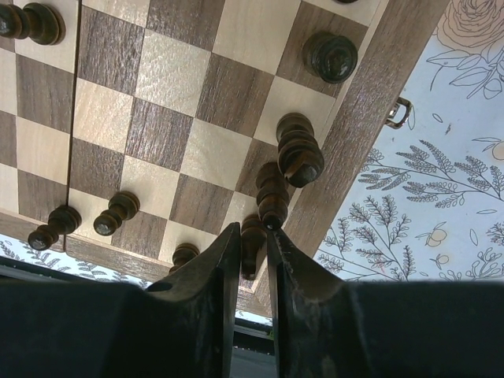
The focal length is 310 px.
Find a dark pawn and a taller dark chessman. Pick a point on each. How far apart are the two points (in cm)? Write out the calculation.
Dark pawn: at (64, 220), depth ≈ 16.9 cm
Taller dark chessman: at (300, 153), depth ≈ 10.1 cm
Gap in the image plane ≈ 12.4 cm
Depth gap = 16.9 - 10.1 = 6.8 cm
Total distance = sqrt(gap in the image plane^2 + depth gap^2) = sqrt(12.4^2 + 6.8^2) = 14.1 cm
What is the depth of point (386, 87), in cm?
13.6
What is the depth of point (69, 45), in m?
0.137
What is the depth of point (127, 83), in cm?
14.3
